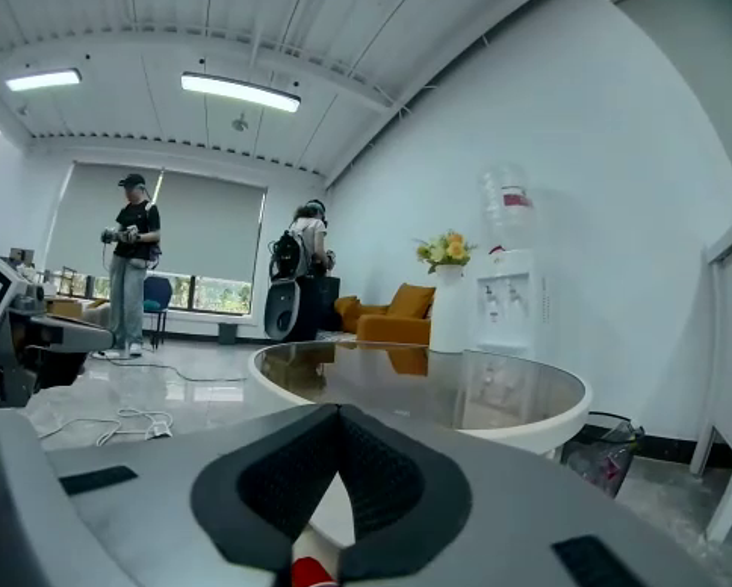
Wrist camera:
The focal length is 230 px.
Operator: Estimate the camera's range to the surface at column 409, row 215.
Robot: That's 2.00 m.
Operator: Estimate the camera's range to the surface at column 339, row 236.
Robot: That's 3.24 m.
Operator: Estimate the camera's range to the surface at column 389, row 312.
Robot: That's 1.80 m.
Operator: Estimate the camera's range to the surface at column 304, row 100.
Robot: That's 2.09 m.
Operator: Estimate the camera's range to the surface at column 404, row 206.
Robot: That's 2.06 m.
Operator: Estimate the camera's range to the surface at column 524, row 133.
Robot: That's 1.10 m.
Operator: What's the depth to the surface at column 209, row 167?
Robot: About 2.88 m from the camera.
Operator: Q: distance between the surface at column 304, row 100 and the surface at column 209, row 167?
Robot: approx 1.97 m
